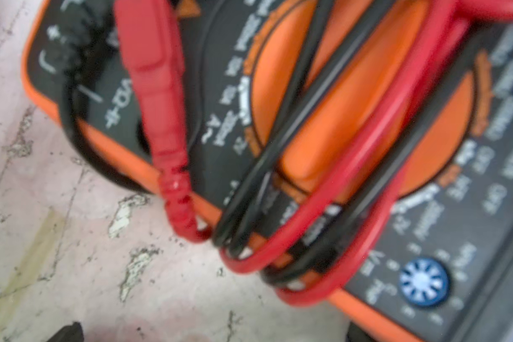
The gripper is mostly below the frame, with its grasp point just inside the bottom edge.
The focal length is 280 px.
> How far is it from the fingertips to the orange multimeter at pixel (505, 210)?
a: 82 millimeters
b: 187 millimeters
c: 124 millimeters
a
